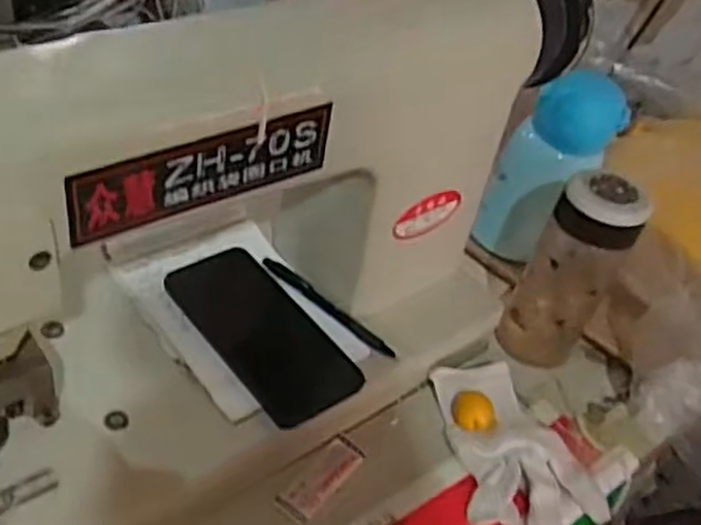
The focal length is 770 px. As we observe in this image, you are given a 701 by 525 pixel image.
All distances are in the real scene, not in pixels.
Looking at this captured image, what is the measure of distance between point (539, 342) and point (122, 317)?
352mm

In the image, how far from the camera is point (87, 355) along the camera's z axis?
541 millimetres

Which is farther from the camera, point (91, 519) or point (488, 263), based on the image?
point (488, 263)

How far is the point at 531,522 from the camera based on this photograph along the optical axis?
0.558 meters

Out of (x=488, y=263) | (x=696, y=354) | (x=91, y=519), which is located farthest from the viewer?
(x=488, y=263)

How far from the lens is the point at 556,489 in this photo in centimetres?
57.6

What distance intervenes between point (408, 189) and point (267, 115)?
25.9cm

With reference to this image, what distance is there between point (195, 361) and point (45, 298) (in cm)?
19.3

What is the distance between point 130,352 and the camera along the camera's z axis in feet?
1.799

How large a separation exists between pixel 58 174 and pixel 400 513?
34.5cm

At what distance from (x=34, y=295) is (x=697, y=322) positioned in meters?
0.503

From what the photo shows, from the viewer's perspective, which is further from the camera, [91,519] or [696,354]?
[696,354]

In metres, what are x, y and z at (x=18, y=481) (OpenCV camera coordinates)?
(-0.211, 0.139, 0.454)

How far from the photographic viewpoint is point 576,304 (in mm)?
680

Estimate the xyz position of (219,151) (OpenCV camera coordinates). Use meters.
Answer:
(-0.073, -0.059, 0.414)

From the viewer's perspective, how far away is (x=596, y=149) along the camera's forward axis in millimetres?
699

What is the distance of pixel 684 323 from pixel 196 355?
0.386 meters

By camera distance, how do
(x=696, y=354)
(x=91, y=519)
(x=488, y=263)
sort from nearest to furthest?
(x=91, y=519) → (x=696, y=354) → (x=488, y=263)

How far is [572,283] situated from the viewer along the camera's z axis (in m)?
0.677

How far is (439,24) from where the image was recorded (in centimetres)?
59.0

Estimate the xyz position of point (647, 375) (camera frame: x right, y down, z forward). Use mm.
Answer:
(240, 97, 658)

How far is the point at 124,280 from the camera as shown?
1.947 feet
